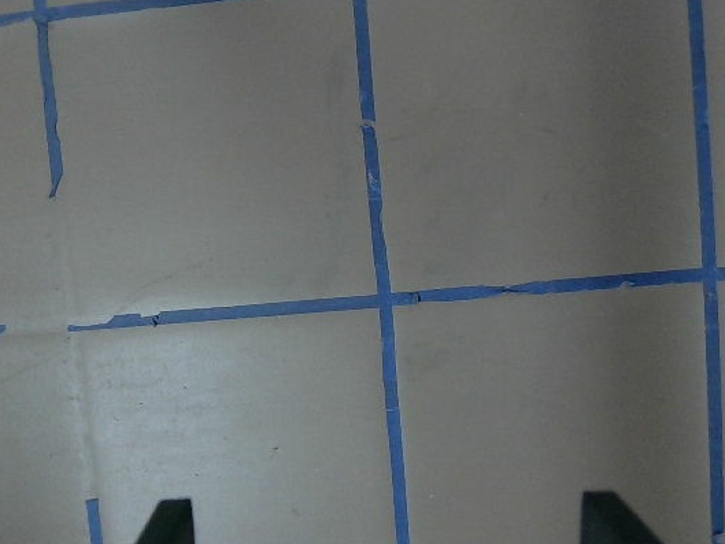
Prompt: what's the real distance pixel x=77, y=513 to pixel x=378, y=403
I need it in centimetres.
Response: 26.0 cm

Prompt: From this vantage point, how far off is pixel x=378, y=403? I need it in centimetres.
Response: 49.0 cm

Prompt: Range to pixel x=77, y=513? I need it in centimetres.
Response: 50.2 cm

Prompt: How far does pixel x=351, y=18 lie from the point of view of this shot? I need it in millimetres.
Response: 472 mm

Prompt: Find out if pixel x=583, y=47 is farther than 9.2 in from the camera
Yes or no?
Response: Yes

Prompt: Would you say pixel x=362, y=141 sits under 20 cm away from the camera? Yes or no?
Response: No

